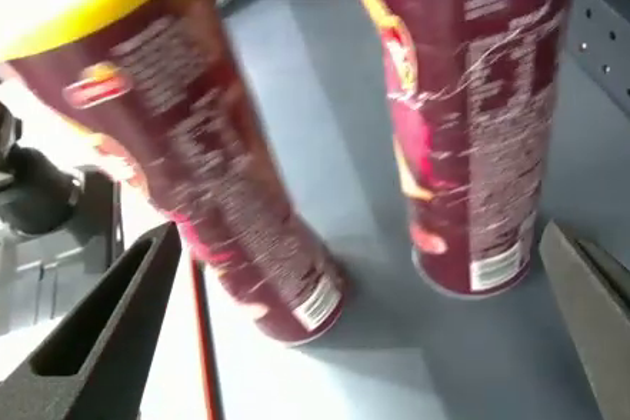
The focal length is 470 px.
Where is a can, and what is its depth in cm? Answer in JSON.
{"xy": [122, 60], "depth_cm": 11.2}
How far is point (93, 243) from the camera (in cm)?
53.1
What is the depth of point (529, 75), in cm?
13.2
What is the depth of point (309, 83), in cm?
37.3
